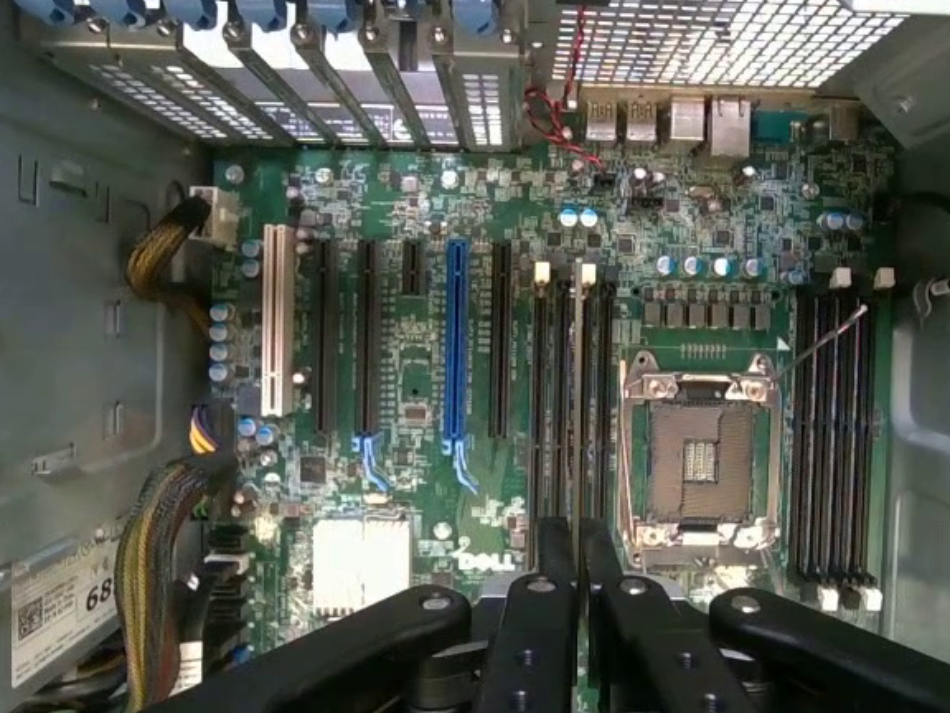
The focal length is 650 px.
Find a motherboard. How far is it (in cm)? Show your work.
Position in the image: (470, 347)
Edges: (212, 394), (886, 366)
Size in the image = sqrt((886 - 212)**2 + (394 - 366)**2) = 675 px
Physical size ~ 31.9 cm
Depth = focal length * physical size / size in the image = 650 * 31.9 / 675 = 30.7 cm
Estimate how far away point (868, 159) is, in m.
0.307
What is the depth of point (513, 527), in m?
0.307
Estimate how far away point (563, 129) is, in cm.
29.2
